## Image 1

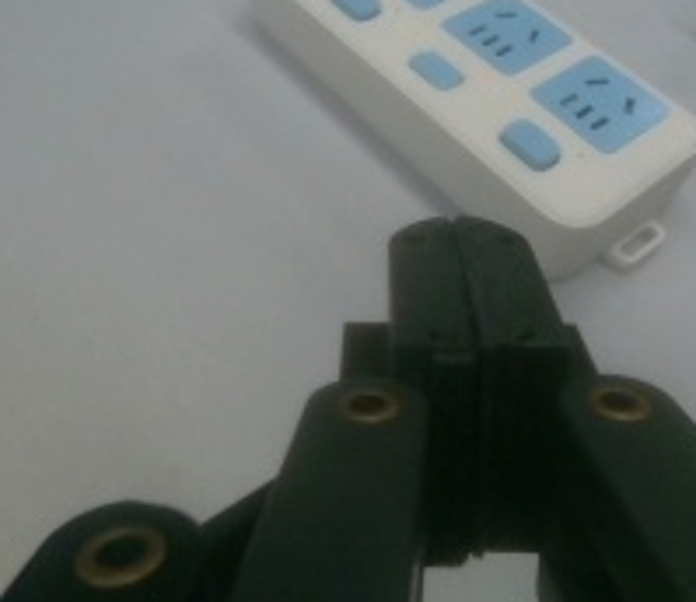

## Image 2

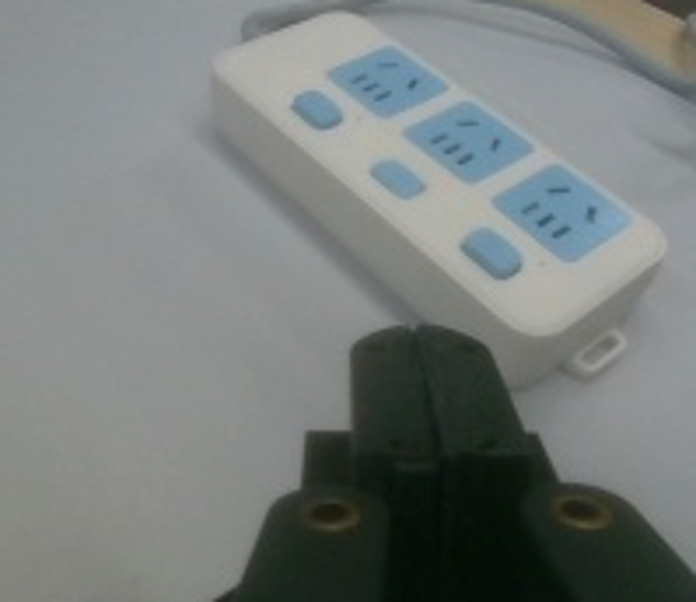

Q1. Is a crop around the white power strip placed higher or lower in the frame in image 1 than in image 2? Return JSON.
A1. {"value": "higher"}

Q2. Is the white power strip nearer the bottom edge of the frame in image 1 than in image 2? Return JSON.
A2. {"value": "no"}

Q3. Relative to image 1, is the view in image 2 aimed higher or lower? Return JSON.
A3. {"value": "higher"}

